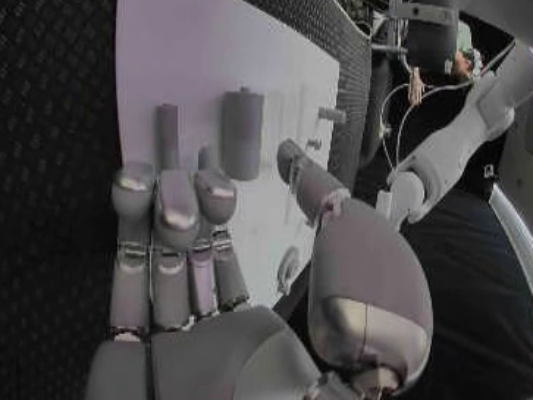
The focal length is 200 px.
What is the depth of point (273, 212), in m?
0.278
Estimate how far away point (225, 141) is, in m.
0.163
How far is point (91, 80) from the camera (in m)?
0.087
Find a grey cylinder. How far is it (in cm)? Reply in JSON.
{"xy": [243, 109], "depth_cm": 14.6}
